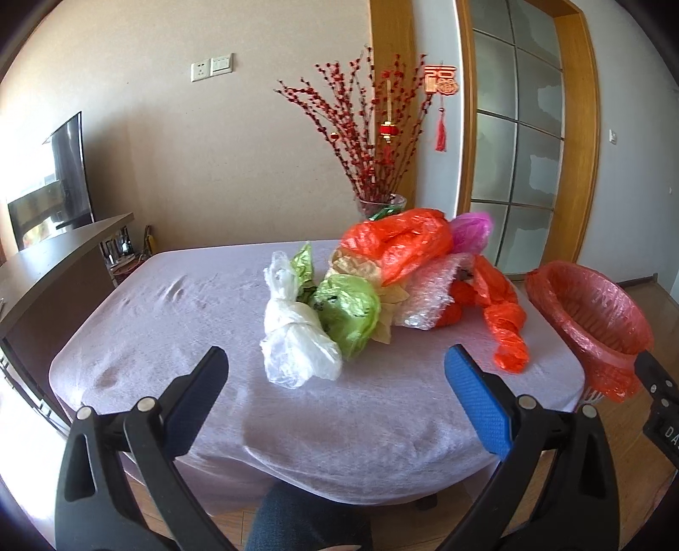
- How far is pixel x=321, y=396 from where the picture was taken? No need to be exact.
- 8 in
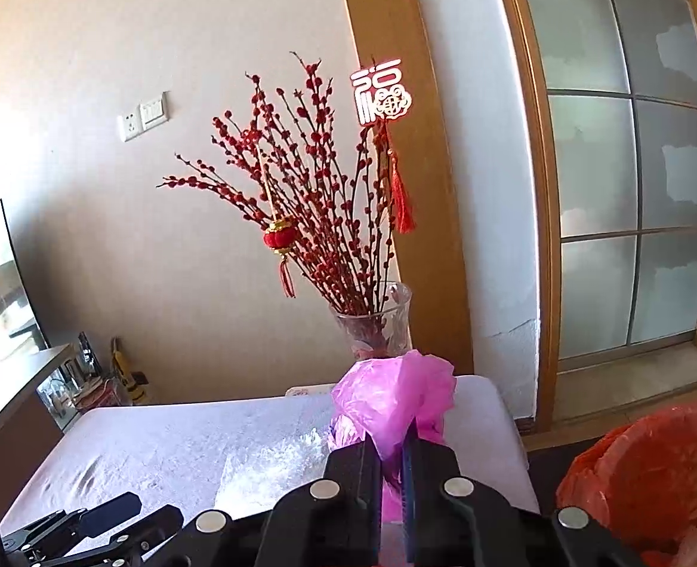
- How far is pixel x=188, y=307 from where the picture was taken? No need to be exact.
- 40 in
